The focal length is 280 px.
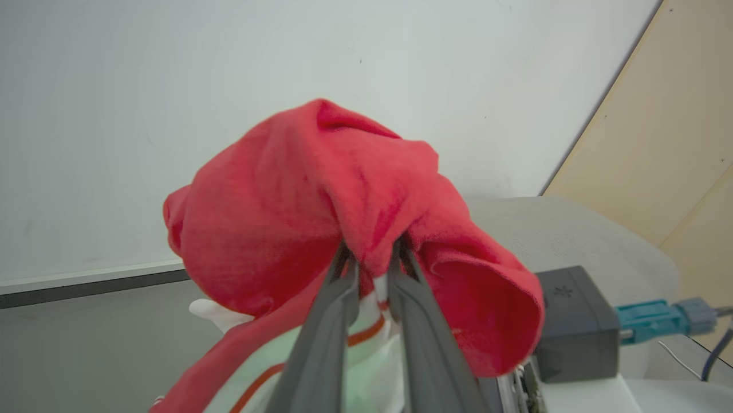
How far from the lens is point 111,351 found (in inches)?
21.36

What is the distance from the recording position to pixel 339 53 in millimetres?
609

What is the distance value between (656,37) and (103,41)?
5.383ft

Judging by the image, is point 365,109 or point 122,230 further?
point 365,109

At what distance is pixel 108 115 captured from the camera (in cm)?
45.4

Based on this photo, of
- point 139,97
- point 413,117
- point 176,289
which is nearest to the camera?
point 139,97

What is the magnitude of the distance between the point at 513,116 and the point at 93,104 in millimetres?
1214

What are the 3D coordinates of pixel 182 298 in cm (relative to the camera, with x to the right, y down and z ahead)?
(-46.8, 20.0, 69.1)

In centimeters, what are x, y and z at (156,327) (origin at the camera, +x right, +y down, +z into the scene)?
(-47.9, 24.4, 61.3)

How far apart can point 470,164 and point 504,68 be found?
34.3cm

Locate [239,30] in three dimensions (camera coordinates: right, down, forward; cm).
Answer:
(-23.3, -34.3, 49.2)

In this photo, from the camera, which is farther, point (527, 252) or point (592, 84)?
point (592, 84)

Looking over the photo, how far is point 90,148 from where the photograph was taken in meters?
0.463

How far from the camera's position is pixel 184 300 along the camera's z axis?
2.252 ft

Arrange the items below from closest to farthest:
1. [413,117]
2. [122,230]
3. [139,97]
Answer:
[139,97] → [122,230] → [413,117]

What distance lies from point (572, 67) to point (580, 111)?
30.4 cm

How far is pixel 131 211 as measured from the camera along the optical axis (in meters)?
0.552

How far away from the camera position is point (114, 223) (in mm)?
547

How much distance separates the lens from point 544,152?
1332 millimetres

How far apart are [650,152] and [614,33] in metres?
0.491

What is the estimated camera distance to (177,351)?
584mm

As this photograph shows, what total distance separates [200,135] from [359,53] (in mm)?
392

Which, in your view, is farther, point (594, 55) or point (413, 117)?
point (594, 55)
